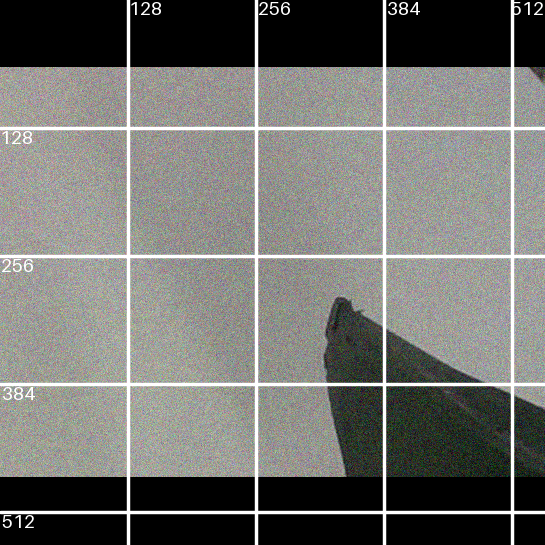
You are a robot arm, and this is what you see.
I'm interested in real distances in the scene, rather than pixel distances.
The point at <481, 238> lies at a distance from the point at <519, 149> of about 5.2 cm.
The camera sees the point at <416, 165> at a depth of 40.2 cm.
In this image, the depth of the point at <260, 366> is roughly 37.6 cm.
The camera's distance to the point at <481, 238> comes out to 38.4 cm.
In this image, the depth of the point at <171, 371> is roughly 38.2 cm.
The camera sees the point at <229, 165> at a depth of 41.7 cm.
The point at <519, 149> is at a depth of 39.7 cm.
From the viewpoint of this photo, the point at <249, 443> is 36.5 cm away.
